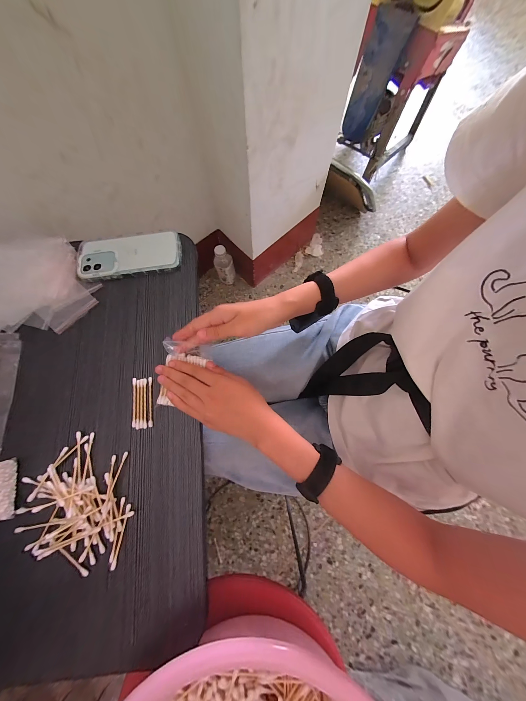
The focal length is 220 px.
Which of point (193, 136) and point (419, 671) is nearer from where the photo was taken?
point (193, 136)

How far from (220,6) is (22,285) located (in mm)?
476

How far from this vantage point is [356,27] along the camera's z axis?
45.8 centimetres

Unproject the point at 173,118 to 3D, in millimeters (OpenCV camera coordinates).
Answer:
(-186, -481, 460)

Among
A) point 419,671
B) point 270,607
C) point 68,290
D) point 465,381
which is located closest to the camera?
point 465,381

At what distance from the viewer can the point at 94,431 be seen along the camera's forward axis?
12.27 inches

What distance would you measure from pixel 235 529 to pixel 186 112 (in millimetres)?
1088

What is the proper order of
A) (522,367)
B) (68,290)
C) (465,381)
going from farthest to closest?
(68,290)
(465,381)
(522,367)

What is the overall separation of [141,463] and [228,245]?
0.773m

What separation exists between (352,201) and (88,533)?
1.353 metres

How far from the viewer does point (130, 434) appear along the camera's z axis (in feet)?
1.015

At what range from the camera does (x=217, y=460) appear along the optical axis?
33.7 centimetres

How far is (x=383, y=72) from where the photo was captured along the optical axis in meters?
0.701

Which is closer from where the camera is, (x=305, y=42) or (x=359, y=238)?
(x=305, y=42)

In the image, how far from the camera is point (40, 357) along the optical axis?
33.8 cm

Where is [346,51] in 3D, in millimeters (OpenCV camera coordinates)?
(178, -635, 472)

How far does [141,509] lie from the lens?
11.24 inches

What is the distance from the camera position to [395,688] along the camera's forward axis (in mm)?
551

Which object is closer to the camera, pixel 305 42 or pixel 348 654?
pixel 305 42

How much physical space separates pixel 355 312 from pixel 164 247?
365 mm

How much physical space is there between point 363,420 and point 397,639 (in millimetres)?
804

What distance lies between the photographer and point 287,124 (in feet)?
1.540

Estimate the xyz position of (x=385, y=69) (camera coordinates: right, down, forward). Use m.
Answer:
(0.384, -0.879, 0.694)
